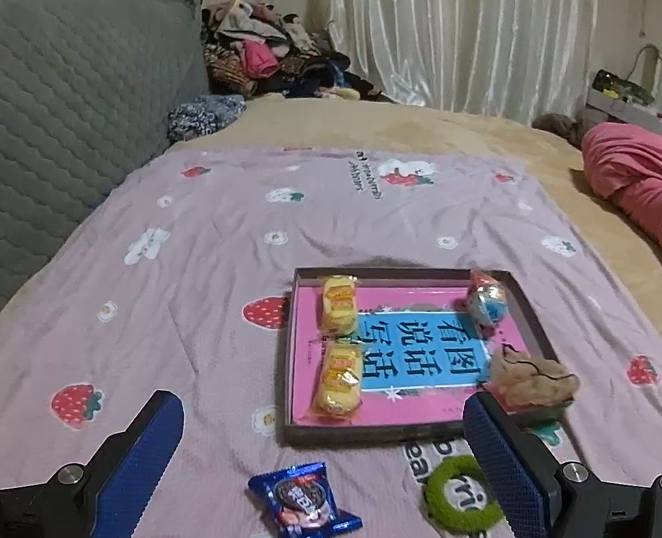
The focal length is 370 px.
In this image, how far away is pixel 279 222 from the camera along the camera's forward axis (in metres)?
0.61

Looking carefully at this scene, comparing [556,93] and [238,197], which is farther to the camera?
[556,93]

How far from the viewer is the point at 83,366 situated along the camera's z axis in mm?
353

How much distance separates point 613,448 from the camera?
11.19 inches

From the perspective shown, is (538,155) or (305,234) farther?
(538,155)

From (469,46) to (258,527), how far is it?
2.86m

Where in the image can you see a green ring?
(460, 494)

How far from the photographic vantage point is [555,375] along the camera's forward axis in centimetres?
31.9

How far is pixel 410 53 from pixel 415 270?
7.443 ft

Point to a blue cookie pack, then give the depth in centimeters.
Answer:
(303, 506), 25.0 centimeters

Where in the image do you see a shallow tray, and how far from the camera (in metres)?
(294, 359), 0.399 metres

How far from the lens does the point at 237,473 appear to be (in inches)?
11.29

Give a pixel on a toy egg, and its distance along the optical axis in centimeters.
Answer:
(487, 297), 42.8 centimeters

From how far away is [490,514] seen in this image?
239 millimetres

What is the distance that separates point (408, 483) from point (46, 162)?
804 mm

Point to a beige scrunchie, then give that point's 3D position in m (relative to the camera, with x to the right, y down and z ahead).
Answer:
(529,382), at (0.199, 0.110, 0.323)

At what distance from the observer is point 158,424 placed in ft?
0.29

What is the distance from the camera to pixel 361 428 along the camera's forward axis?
311mm

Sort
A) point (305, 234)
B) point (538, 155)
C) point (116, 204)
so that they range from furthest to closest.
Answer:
point (538, 155), point (116, 204), point (305, 234)

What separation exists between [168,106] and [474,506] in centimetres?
131.7

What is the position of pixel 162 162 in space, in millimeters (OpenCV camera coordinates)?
(-409, -264, 825)

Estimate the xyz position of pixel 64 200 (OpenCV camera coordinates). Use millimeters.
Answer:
(-549, -150, 624)
